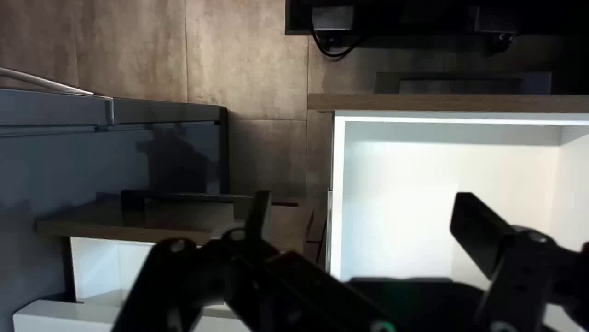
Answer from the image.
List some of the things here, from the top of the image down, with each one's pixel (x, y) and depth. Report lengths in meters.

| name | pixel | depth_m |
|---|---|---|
| gray refrigerator | [63, 147] | 0.540 |
| white open drawer | [397, 176] | 0.502 |
| white cabinet | [105, 271] | 0.561 |

